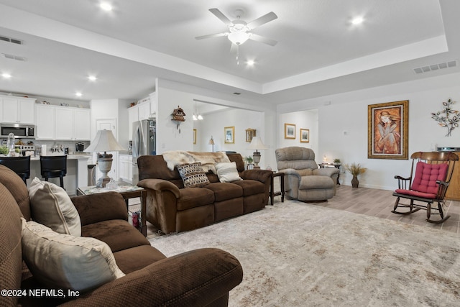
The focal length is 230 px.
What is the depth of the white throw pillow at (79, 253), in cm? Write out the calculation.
Edge pixels: (21, 246), (124, 275)
Physical size ≈ 34.2 cm
Size in pixels = √((124 − 21)² + (275 − 246)²) = 107 px
Depth = focal length × physical size ÷ size in pixels = 230 × 34.2 ÷ 107 = 73.5 cm
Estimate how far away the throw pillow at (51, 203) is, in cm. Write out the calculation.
Edge pixels: (35, 177), (80, 236)
Physical size ≈ 38.6 cm
Size in pixels = √((80 − 35)² + (236 − 177)²) = 74 px
Depth = focal length × physical size ÷ size in pixels = 230 × 38.6 ÷ 74 = 120.0 cm
